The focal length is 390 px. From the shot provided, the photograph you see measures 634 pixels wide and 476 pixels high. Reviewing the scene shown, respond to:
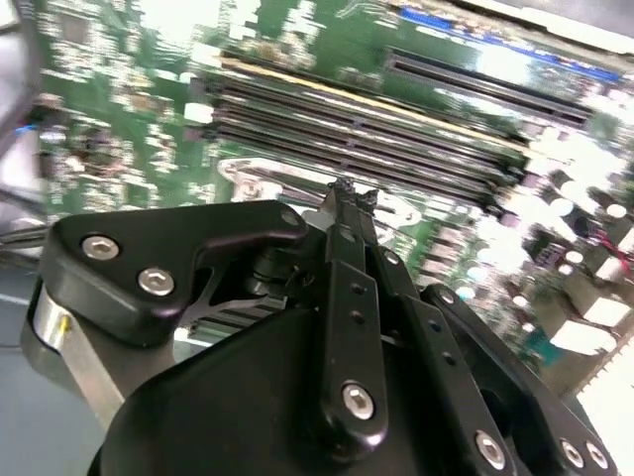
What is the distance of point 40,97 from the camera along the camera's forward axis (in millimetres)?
183

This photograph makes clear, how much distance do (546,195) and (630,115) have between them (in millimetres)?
47

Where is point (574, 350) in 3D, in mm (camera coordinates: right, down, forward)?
(137, 61, 206)

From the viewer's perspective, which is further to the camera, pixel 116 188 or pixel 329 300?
pixel 116 188

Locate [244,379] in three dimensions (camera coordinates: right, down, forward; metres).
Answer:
(-0.012, 0.024, 0.066)

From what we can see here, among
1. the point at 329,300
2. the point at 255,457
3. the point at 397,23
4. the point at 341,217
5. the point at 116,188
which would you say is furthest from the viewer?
the point at 116,188

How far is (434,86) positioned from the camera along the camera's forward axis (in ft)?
0.540

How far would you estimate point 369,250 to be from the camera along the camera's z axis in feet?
0.408

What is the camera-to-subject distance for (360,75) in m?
0.169

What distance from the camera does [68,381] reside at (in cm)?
7.8

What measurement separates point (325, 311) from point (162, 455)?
40 mm

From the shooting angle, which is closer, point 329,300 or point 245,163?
point 329,300

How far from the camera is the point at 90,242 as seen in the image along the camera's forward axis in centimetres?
7.2

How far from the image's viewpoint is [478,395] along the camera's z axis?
0.076 meters

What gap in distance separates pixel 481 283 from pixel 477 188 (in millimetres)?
61

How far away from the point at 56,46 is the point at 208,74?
0.070m

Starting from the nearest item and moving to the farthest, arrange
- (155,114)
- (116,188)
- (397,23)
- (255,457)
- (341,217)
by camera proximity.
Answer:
(255,457) → (341,217) → (397,23) → (155,114) → (116,188)

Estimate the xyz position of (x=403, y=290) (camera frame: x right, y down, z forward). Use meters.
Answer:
(0.024, 0.015, 0.109)

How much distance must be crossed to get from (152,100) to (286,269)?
0.122 meters

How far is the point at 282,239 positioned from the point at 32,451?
17.4cm

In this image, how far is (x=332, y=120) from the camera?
0.177 m

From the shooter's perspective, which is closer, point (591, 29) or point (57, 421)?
point (591, 29)

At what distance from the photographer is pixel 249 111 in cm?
17.6
